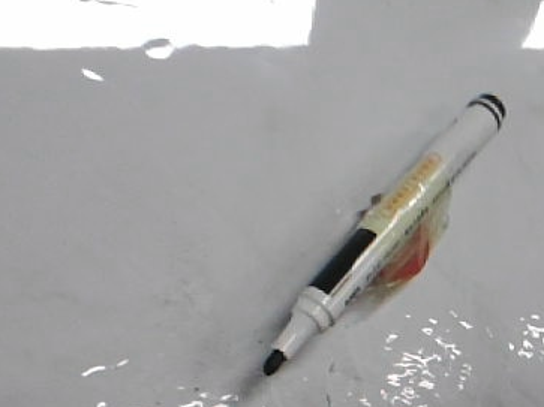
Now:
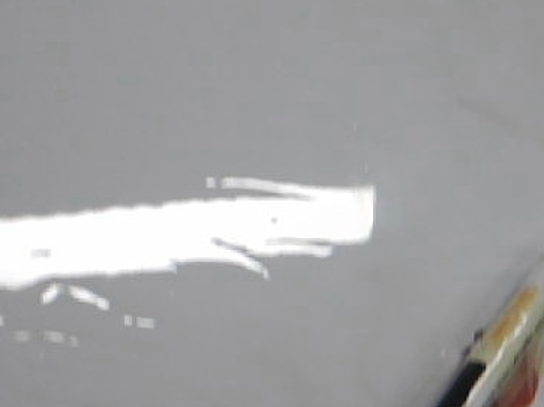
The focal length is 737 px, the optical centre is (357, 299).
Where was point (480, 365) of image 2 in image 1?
[370, 233]
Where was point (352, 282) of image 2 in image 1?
[250, 129]
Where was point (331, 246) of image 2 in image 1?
[230, 87]
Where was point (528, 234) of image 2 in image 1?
[444, 92]
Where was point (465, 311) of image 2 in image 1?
[366, 171]
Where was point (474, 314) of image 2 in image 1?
[375, 175]
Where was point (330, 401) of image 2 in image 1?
[216, 253]
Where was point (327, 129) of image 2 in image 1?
out of view
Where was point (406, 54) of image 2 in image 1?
out of view
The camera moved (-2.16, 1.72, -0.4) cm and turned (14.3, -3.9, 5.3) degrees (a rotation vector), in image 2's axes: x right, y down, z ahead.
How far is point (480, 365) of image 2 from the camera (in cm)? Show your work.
Match in image 1: (370, 233)
Lens distortion: small
With the camera's turn undone = (370, 233) rotated by (-14.3, 3.9, -5.3) degrees = (423, 415)
Disparity in x = 423 - 480 = -57 px
Pixels from centre = 423 - 357 = 66 px
Depth = (focal length · move right - pixels from centre · move ahead) / disparity = (737 · (-2.16) - 66 · (-0.4)) / (-57) = (-1591.92 - (-26.4)) / (-57) = -1565.52 / (-57) = 27.5 cm
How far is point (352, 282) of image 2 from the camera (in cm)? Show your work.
Match in image 1: (250, 129)
Lens distortion: small
With the camera's turn undone = (250, 129) rotated by (-14.3, 3.9, -5.3) degrees = (297, 324)
Disparity in x = 297 - 352 = -55 px
Pixels from centre = 297 - 357 = -60 px
Depth = (focal length · move right - pixels from centre · move ahead) / disparity = (737 · (-2.16) - (-60) · (-0.4)) / (-55) = (-1591.92 - 24) / (-55) = -1615.92 / (-55) = 29.4 cm
